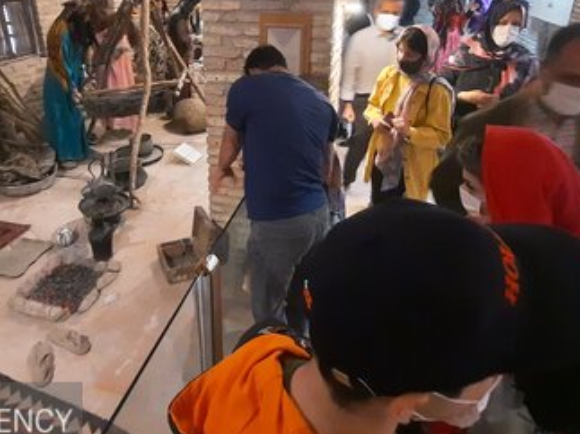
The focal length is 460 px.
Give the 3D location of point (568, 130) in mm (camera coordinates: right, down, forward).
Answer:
(1305, -434, 2314)

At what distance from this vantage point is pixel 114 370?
3.20m

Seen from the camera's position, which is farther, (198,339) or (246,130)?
(246,130)

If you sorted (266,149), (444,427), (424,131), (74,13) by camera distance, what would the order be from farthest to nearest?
(74,13)
(424,131)
(266,149)
(444,427)

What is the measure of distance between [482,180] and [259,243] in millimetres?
1514

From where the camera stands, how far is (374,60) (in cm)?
435

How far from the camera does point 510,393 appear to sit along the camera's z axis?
1.43 m

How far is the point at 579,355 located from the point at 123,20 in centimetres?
467

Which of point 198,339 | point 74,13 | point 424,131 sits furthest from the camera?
point 74,13

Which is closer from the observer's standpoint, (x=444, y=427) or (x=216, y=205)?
(x=444, y=427)

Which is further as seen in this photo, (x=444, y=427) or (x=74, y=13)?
(x=74, y=13)

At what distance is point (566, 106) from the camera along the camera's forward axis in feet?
7.28

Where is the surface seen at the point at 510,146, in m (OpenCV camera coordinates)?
(0.69, -0.24, 1.54)

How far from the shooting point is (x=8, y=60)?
6.23 meters

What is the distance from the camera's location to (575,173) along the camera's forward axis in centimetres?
155

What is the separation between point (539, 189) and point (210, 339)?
1.51 meters

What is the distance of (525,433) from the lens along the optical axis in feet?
4.82

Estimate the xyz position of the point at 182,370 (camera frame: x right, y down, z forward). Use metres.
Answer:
(-0.47, 0.63, 1.95)

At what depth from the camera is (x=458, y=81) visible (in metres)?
4.76

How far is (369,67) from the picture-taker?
437 centimetres

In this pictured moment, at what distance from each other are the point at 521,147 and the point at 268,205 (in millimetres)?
1486

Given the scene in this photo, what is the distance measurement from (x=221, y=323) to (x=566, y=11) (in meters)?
9.77

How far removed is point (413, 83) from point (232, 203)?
197 centimetres
